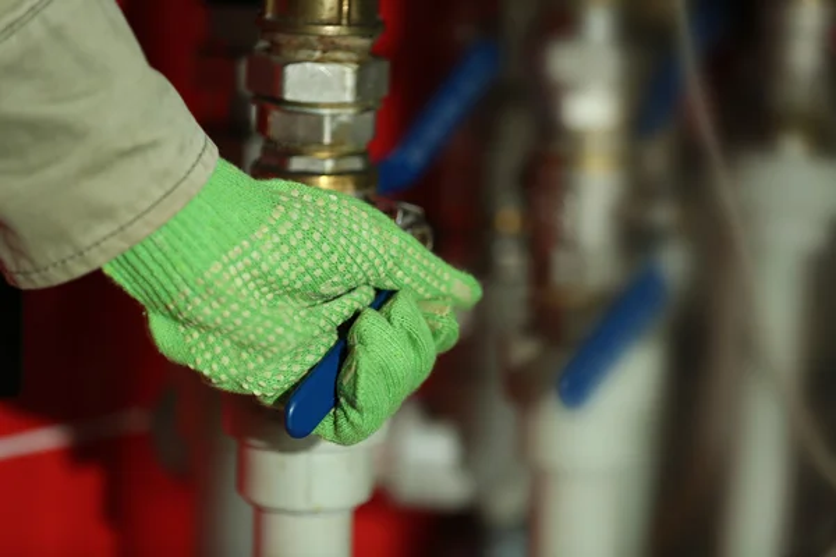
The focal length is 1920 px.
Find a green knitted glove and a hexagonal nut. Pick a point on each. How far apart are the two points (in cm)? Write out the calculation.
Green knitted glove: at (294, 295), depth ≈ 81.5 cm
Hexagonal nut: at (318, 80), depth ≈ 84.9 cm
Offset in the image plane ≈ 9.6 cm
Depth offset = 84.9 - 81.5 = 3.4 cm
Straight-line distance = √(offset in the image plane² + depth offset²) = √(9.6² + 3.4²) = 10.2 cm
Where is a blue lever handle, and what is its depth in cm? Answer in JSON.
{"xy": [321, 386], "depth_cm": 79.7}
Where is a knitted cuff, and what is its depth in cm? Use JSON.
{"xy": [192, 240], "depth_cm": 77.3}
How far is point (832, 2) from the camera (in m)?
1.09
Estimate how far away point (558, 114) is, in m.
1.10
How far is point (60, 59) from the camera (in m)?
0.75
